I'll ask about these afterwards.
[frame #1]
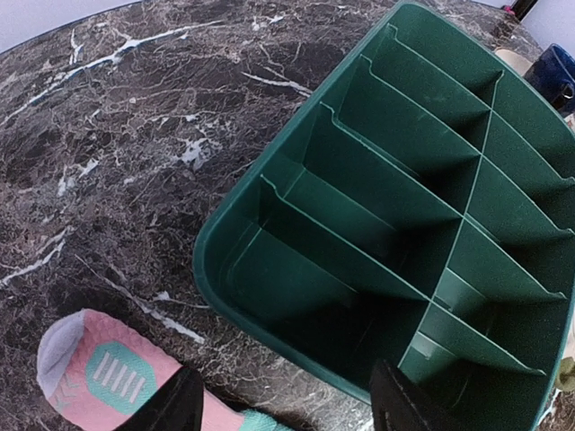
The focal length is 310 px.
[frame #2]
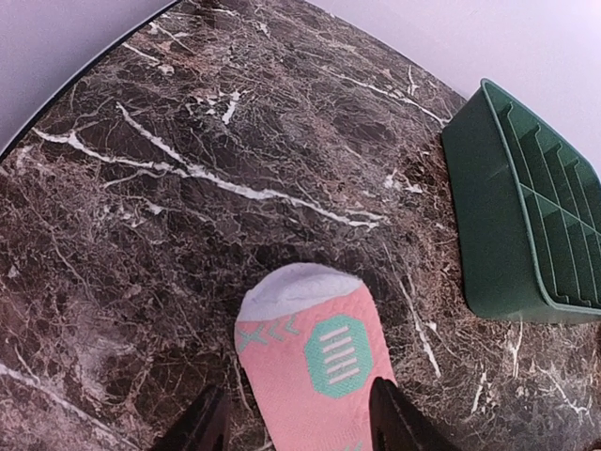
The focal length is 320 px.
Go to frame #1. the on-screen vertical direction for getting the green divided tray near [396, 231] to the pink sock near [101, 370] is down
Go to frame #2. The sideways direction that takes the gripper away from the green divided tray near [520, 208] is left.
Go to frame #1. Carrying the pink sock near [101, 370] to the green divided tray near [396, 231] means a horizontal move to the right in the frame.
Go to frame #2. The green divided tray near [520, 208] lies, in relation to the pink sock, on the right side of it in the image.
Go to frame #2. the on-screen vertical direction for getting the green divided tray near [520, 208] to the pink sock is down
